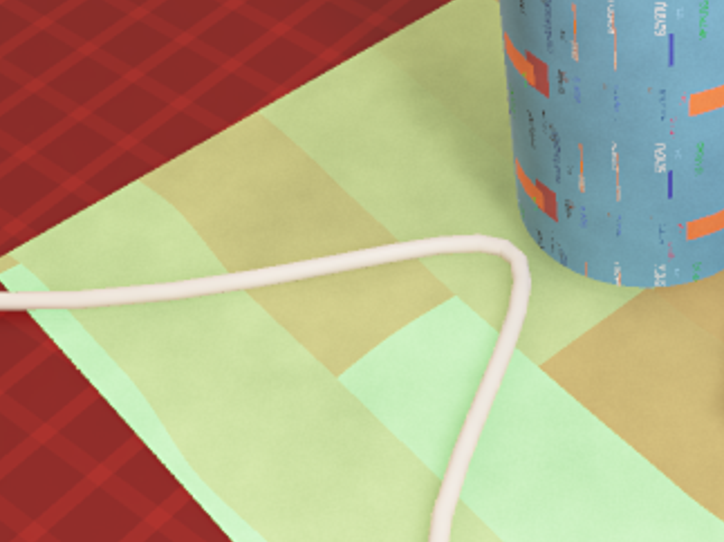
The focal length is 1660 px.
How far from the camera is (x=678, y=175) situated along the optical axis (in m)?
0.481

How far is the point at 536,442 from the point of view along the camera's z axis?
491 millimetres

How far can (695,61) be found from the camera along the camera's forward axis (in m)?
0.449

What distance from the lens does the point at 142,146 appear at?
60.1 centimetres

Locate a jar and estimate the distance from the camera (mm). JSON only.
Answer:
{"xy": [646, 1], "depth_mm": 433}
